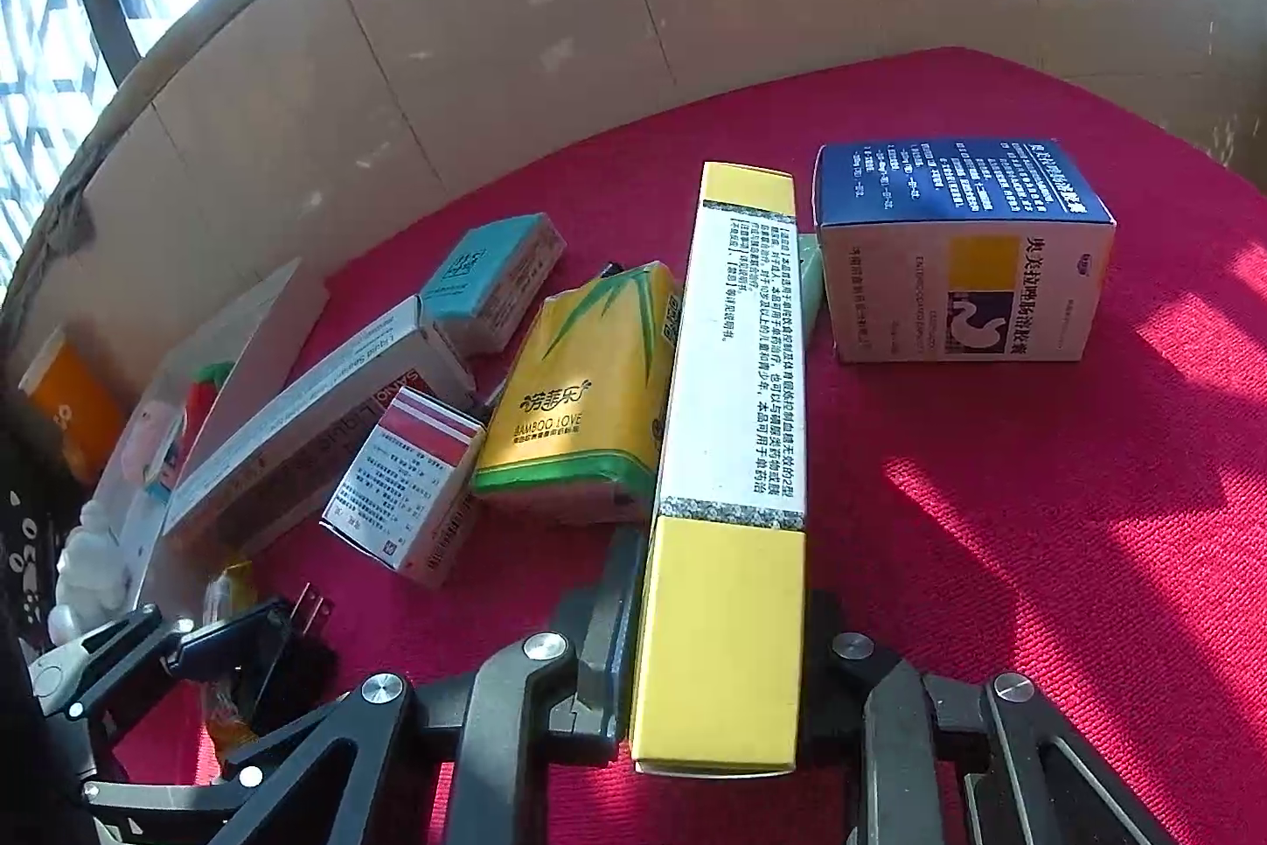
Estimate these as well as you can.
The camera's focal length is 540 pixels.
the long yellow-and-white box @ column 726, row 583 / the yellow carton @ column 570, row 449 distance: 7 cm
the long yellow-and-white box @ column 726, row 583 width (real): 2 cm
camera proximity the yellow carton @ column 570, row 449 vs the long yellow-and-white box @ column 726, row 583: the long yellow-and-white box
